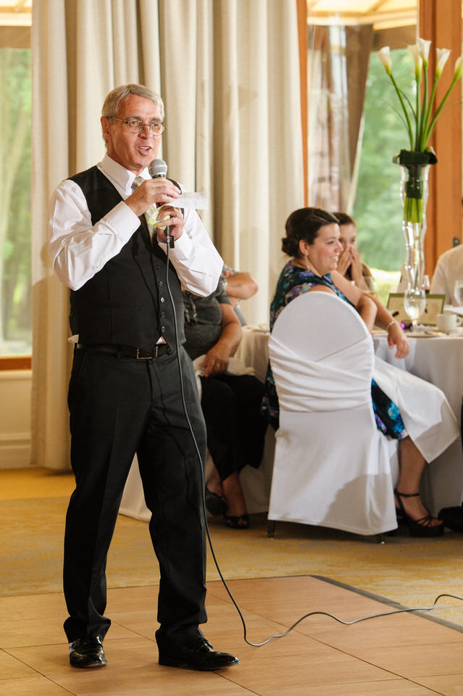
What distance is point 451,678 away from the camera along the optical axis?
13.9ft

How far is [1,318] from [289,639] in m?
5.75

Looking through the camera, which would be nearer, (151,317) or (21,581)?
(151,317)

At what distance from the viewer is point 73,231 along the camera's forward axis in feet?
13.4

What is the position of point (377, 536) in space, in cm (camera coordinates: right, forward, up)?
(56, 688, -73)

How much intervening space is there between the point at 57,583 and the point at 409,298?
251 cm

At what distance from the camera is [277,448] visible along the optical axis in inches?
277

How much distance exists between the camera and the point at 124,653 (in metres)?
4.59

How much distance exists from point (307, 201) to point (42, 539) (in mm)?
4486

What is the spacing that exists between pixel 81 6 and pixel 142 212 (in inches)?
220

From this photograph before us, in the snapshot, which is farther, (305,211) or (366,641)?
(305,211)

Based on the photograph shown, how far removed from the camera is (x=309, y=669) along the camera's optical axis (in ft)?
14.3

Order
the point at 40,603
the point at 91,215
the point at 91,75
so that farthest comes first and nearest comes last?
1. the point at 91,75
2. the point at 40,603
3. the point at 91,215

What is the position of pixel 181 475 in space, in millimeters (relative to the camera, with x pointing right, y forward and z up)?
(-122, 4345, -309)

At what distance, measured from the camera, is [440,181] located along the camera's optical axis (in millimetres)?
11903

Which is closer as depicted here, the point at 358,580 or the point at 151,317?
the point at 151,317

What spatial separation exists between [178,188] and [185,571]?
3.12 ft

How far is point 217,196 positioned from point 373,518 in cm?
381

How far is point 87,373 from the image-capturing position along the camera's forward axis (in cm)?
423

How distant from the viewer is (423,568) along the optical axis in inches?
243

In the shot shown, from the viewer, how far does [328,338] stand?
6.80 meters

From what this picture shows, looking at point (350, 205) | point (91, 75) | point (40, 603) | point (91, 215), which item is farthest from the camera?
point (350, 205)

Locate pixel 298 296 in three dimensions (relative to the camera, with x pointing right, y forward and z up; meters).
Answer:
(0.26, 6.90, 0.20)
